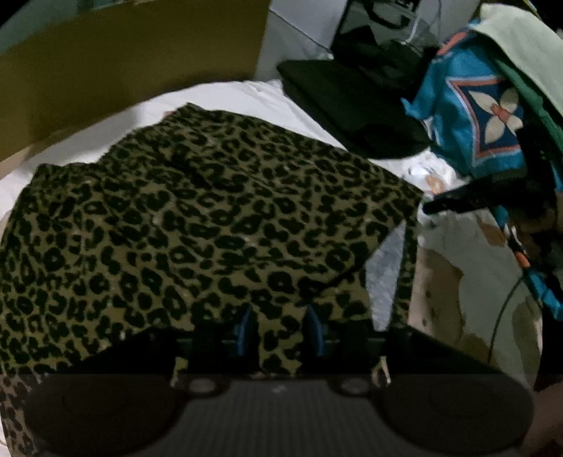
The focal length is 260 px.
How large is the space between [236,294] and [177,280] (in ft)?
0.197

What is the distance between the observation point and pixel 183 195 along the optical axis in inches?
11.58

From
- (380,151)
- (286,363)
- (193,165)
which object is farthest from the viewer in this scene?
(380,151)

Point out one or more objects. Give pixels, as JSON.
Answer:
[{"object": "brown cardboard sheet", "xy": [133, 59]}, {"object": "dark bar", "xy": [468, 198]}]

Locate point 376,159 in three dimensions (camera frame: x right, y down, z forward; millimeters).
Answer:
(174, -153, 436)

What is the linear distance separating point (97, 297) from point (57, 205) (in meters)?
0.142

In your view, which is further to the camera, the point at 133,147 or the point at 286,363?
the point at 133,147

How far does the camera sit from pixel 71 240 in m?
0.235

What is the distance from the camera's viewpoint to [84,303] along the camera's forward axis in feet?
0.691

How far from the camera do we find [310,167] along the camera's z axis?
363 millimetres

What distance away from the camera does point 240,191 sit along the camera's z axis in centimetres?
31.2

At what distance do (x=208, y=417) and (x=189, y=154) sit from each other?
13.07 inches

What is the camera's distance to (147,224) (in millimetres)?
263

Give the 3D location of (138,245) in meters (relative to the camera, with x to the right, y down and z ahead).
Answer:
(-0.149, 0.002, 0.250)

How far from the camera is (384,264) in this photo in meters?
0.290

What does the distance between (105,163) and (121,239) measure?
140 millimetres

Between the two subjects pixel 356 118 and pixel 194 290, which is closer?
pixel 194 290

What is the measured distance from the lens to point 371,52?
511 mm
